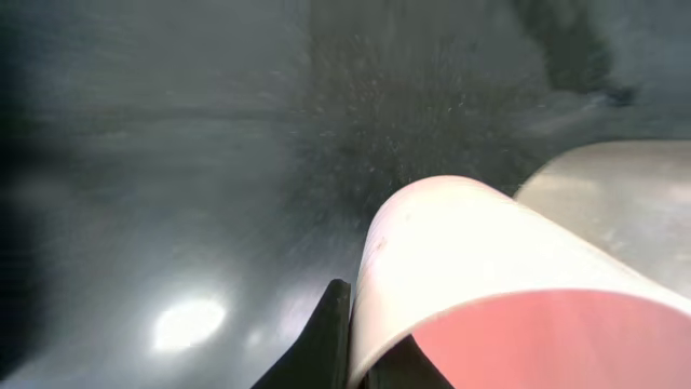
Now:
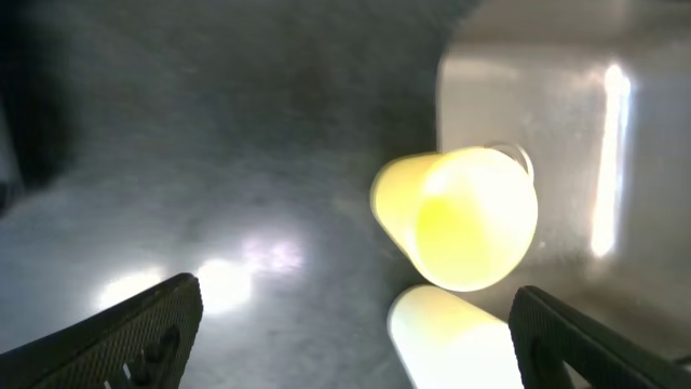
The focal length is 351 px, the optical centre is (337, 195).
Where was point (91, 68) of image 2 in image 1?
[75, 253]
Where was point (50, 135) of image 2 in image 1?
[20, 330]
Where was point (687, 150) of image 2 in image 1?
out of view
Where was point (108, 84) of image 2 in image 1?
[92, 270]
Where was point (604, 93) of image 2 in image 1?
out of view
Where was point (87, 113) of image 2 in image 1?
[65, 304]
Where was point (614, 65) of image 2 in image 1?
out of view
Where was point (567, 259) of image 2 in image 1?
out of view
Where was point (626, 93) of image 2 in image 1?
out of view
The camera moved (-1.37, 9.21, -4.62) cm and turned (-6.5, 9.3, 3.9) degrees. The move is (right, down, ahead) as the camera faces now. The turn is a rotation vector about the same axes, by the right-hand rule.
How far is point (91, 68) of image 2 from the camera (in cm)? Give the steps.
Match in image 1: (75, 253)
Lens distortion: small
With the camera's turn undone = (75, 253) rotated by (6.5, -9.3, -3.9) degrees = (-17, 240)
Parallax in y = 240 - 68 = 172 px
Pixels from centre = 240 - 195 = 45 px
Depth = (focal length · move down - pixels from centre · move ahead) / parallax = (351 · 9.21 - 45 · (-4.62)) / 172 = (3232.71 - (-207.9)) / 172 = 3440.61 / 172 = 20.0 cm
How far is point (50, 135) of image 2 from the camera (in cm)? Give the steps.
Match in image 1: (20, 330)
Lens distortion: small
With the camera's turn undone = (20, 330) rotated by (6.5, -9.3, -3.9) degrees = (-73, 331)
Parallax in y = 331 - 135 = 196 px
Pixels from centre = 331 - 195 = 136 px
Depth = (focal length · move down - pixels from centre · move ahead) / parallax = (351 · 9.21 - 136 · (-4.62)) / 196 = (3232.71 - (-628.32)) / 196 = 3861.03 / 196 = 19.7 cm
